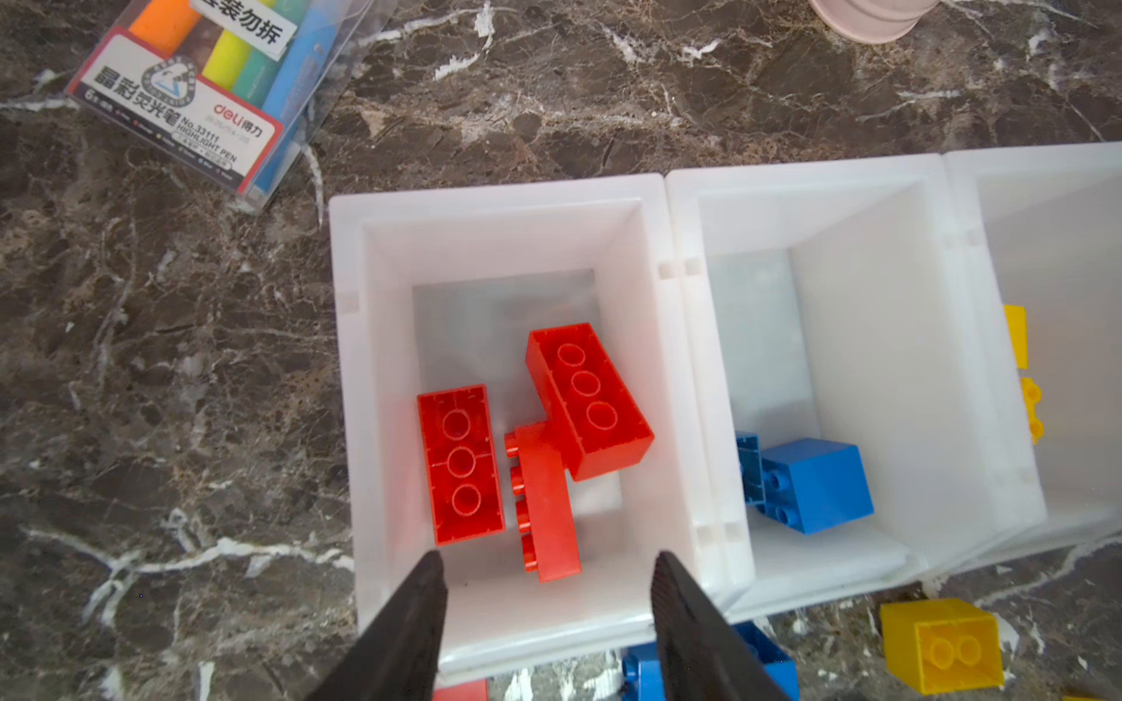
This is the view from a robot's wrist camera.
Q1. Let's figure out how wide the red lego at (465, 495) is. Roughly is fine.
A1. 31 millimeters

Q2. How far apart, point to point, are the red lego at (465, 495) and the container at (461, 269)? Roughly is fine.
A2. 100 millimeters

